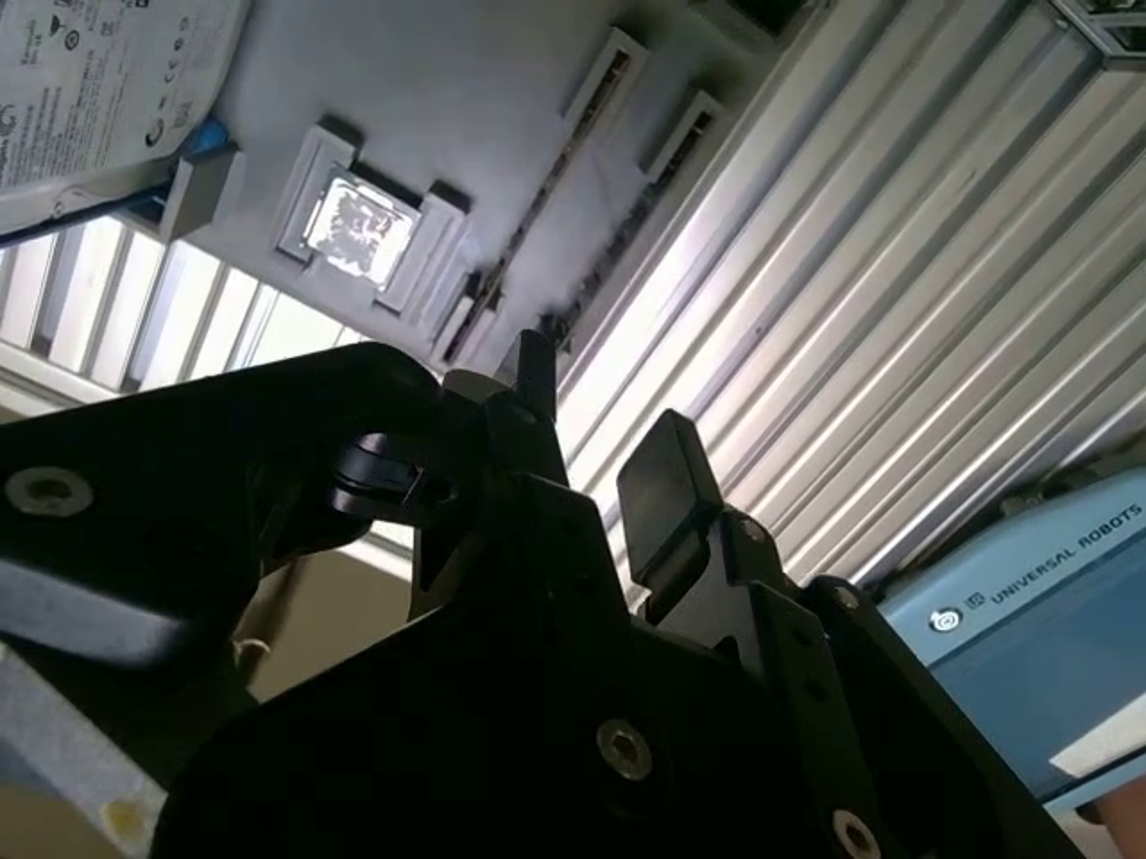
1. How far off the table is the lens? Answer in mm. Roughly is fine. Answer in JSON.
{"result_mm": 293}
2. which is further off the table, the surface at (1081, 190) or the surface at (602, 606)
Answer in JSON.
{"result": "surface at (602, 606)"}
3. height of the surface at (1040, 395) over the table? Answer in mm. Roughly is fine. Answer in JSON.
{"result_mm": 0}
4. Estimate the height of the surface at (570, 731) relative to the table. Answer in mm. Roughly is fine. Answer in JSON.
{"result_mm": 253}
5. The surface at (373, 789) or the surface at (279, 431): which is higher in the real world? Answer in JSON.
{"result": "surface at (373, 789)"}
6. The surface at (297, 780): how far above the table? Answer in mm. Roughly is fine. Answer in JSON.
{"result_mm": 257}
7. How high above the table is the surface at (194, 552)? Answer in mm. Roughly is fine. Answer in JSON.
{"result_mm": 240}
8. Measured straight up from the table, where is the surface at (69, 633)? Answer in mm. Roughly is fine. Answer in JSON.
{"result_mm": 248}
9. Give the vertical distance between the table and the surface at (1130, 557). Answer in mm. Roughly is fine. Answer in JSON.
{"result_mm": 37}
